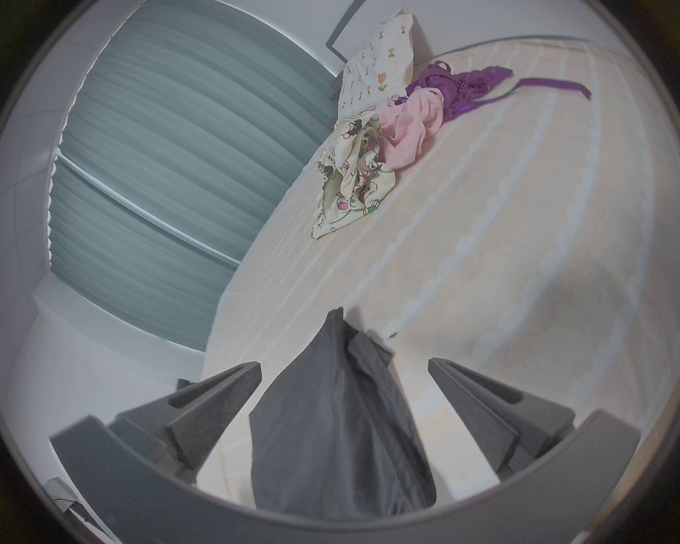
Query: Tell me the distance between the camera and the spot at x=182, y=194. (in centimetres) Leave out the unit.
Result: 113.4
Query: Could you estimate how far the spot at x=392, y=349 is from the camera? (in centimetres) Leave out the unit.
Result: 17.4
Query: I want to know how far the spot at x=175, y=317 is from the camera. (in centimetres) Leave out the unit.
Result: 163.7
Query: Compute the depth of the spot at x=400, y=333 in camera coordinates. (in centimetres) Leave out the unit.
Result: 17.6
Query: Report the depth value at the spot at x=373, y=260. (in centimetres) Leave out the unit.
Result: 24.9
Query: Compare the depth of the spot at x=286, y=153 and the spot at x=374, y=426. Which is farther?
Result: spot at x=286, y=153
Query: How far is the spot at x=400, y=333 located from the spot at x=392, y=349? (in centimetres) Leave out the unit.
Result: 1.8
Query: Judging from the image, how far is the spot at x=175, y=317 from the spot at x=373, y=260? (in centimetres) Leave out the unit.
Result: 243.4
